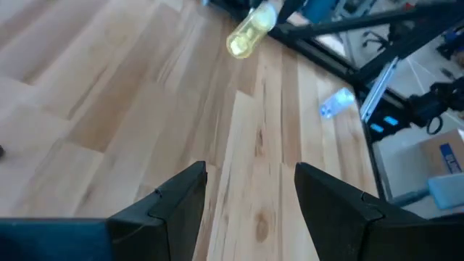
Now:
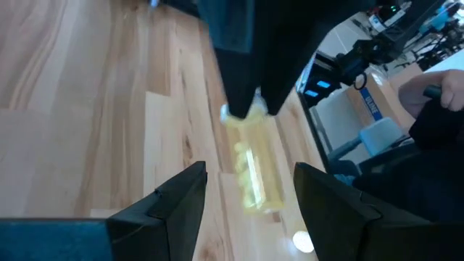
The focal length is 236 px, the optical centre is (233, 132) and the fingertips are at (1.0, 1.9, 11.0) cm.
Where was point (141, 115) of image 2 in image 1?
[231, 105]
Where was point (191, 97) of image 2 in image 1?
[268, 102]
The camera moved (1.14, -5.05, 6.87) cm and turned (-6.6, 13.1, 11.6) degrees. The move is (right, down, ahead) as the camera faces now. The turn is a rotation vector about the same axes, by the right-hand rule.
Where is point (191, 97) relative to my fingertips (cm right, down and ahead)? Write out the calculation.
In image 1: (268, 102)
Lens distortion: small
Corrected for the turn = (268, 102) rotated by (6.6, -13.1, -11.6) degrees = (205, 73)
Shift in y = 73 − 97 = -24 px
Pixels from centre = 73 − 132 = -59 px
Depth = (focal length × move down − pixels from centre × move ahead) ÷ shift = (236 × (-5.05) − (-59) × 6.87) ÷ (-24) = (-1191.8 − (-405.33)) ÷ (-24) = -786.47 ÷ (-24) = 32.8 cm
Right of the camera = (x − centre x) × depth ÷ focal length = (191 − 233) × 32.8 ÷ 236 = -5.8 cm
Down from the camera = (y − centre y) × depth ÷ focal length = (97 − 132) × 32.8 ÷ 236 = -4.9 cm
From the fingertips = (right, down, depth) − fingertips = (-5.8, -4.9, 32.8) − (1.0, 1.9, 11.0) = (-6.8, -6.8, 21.8) cm
Between the fingers? no
